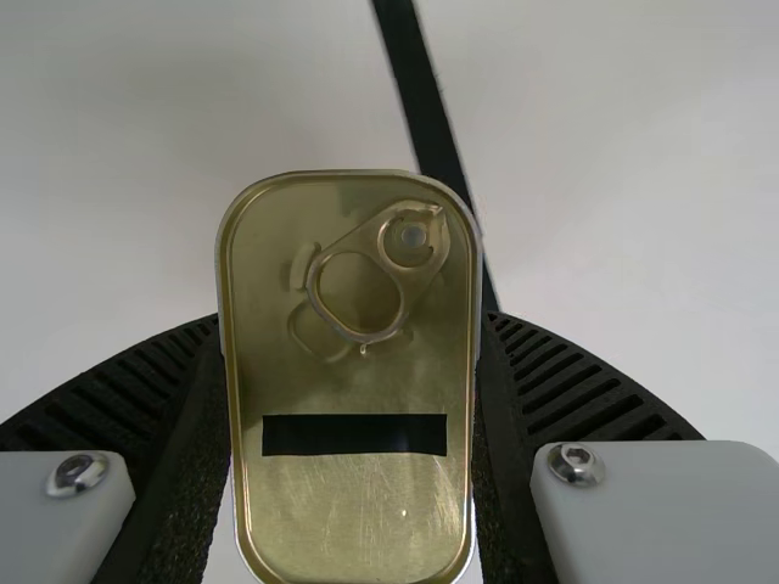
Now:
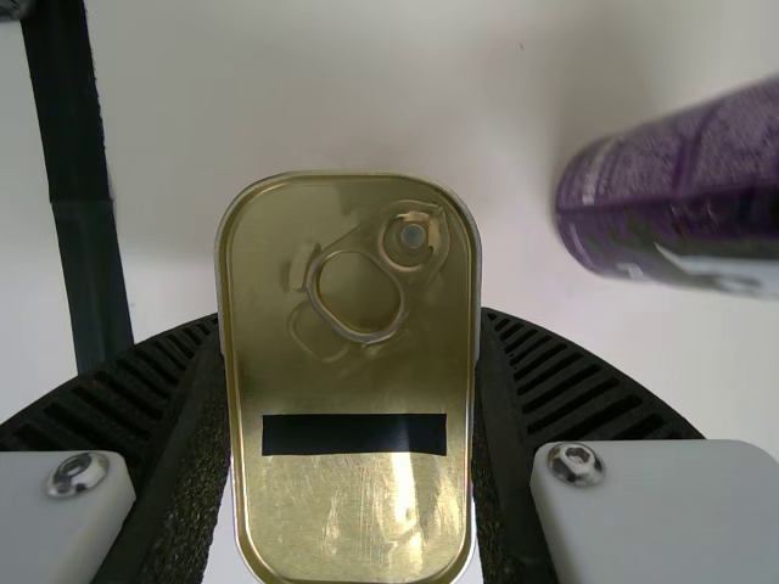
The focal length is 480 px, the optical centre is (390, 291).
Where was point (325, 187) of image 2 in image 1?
moved
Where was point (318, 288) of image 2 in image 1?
moved
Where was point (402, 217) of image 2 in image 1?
moved
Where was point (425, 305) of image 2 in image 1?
moved
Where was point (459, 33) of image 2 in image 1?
out of view
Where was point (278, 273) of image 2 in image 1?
moved
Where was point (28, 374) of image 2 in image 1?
[383, 160]
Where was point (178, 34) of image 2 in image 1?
out of view
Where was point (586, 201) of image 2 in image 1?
out of view
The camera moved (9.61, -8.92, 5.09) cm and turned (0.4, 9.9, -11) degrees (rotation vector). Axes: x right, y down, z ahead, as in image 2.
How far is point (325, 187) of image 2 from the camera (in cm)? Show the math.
In image 1: it moved, so can't triangulate
Depth by eye ≈ 9.7 cm
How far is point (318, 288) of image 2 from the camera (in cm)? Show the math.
In image 1: it moved, so can't triangulate
Depth by eye ≈ 9.9 cm
